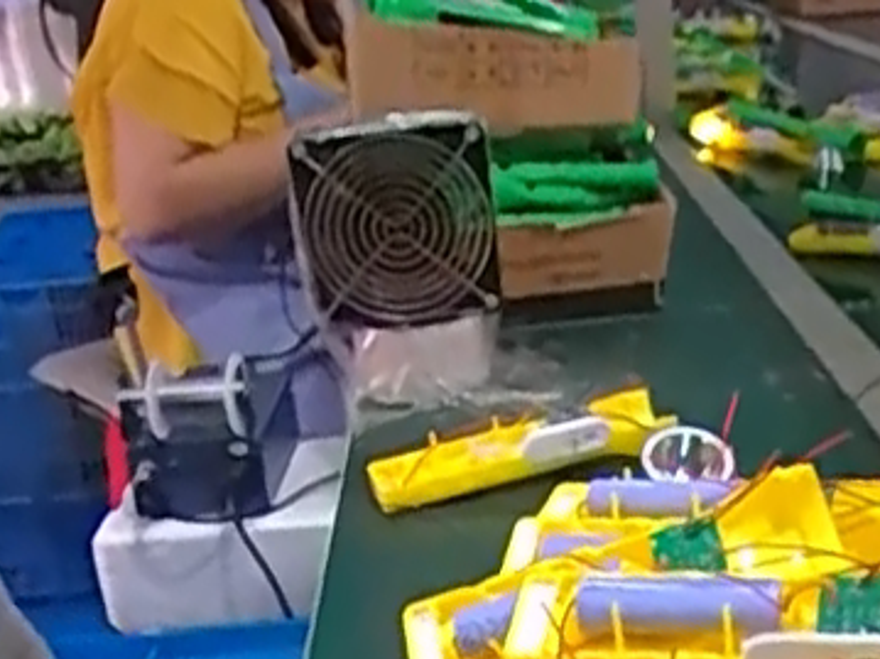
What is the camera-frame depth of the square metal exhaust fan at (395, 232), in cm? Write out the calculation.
Edges: (393, 113), (393, 329)
Real span across the line of sight ≈ 13.1 cm
Span in the image = 329 - 113 = 216 px
Focal length ≈ 1420 px
Distance = focal length * real span / span in the image = 1420 * 13.1 / 216 = 86.1 cm
